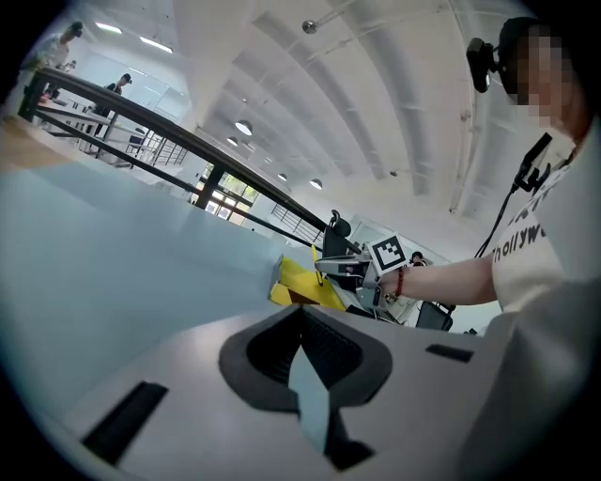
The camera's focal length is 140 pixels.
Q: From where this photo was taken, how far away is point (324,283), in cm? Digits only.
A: 46.9
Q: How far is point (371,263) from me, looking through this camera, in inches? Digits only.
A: 9.8
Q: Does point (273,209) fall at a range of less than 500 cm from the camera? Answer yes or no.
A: no
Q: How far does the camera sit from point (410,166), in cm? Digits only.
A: 298.8
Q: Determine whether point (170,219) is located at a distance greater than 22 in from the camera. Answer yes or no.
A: no
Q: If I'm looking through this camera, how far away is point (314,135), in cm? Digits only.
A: 411.0
